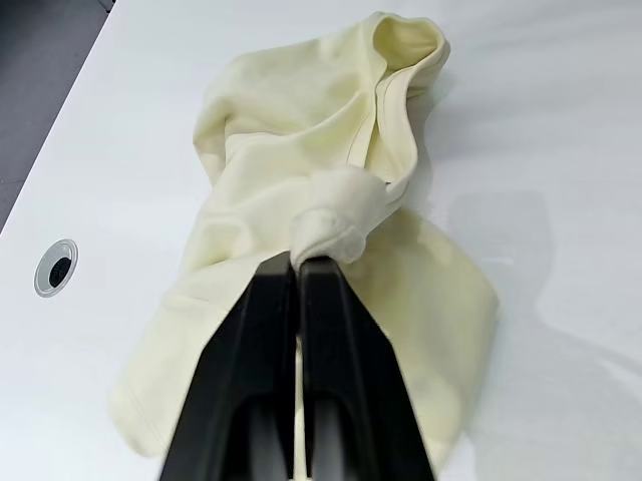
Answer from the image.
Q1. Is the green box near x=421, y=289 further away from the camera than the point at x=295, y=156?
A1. no green box in this image

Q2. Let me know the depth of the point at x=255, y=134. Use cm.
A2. 19.6 centimetres

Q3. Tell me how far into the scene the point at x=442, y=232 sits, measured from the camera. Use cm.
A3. 17.0 centimetres

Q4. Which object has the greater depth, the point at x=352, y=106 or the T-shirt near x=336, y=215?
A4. the point at x=352, y=106

